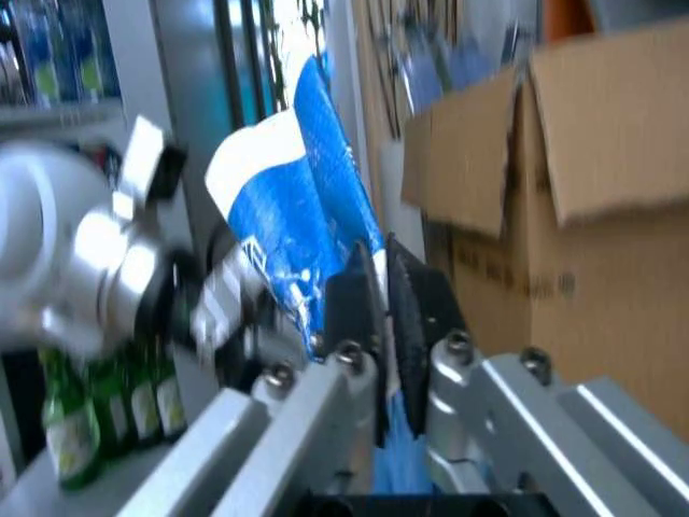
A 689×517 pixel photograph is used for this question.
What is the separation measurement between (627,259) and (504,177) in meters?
0.212

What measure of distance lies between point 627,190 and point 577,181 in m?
0.062

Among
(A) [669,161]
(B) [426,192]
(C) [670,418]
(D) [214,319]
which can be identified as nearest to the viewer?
(D) [214,319]

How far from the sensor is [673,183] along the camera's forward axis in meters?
0.435

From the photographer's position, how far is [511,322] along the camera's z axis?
0.573 metres

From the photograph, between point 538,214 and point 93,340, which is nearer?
point 93,340

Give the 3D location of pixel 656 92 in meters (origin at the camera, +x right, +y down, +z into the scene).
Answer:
(0.413, -0.168, 0.454)

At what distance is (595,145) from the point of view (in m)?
0.444

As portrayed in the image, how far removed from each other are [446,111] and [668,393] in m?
0.506

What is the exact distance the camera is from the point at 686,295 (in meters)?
0.526

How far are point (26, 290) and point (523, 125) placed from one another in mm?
563

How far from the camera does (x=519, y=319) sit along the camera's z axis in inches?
21.75

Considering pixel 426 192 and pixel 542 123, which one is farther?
pixel 426 192

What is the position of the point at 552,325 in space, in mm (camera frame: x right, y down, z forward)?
(322, 72, 528)

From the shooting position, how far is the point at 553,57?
46.2cm

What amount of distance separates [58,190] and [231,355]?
15.8 cm

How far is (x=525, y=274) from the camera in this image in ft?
1.710

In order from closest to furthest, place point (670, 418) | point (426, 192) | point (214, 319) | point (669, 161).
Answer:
point (214, 319) < point (669, 161) < point (670, 418) < point (426, 192)

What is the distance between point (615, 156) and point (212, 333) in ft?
1.649

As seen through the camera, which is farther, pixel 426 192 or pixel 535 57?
pixel 426 192

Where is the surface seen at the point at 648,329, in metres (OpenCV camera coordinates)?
(0.474, 0.076, 0.533)

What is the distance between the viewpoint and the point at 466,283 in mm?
714

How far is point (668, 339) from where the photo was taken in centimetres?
53.7
